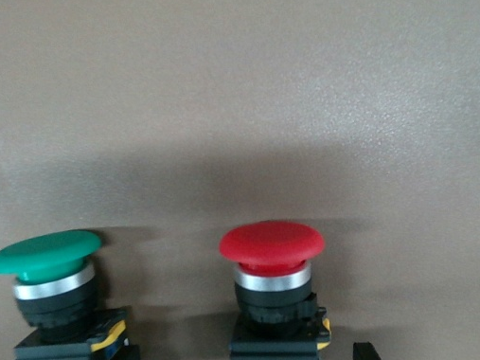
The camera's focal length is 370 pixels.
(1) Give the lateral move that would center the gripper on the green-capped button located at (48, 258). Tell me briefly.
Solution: 7.5 cm left, more or less.
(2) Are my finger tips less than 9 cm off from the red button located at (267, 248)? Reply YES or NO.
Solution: YES
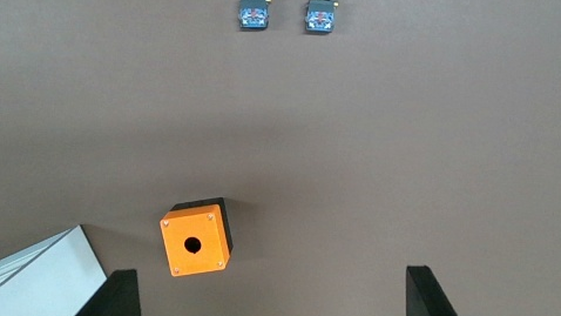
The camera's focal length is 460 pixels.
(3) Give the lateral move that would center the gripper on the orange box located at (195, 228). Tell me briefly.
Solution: 12.3 cm left, more or less.
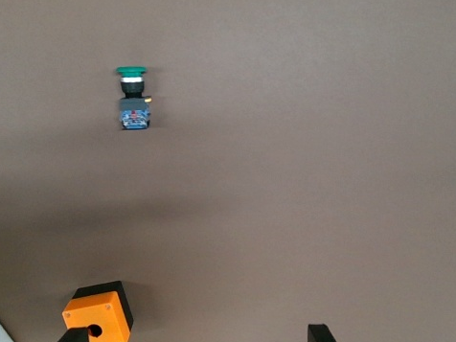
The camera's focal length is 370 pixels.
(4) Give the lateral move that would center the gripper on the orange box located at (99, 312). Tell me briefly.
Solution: 16.0 cm left, more or less.
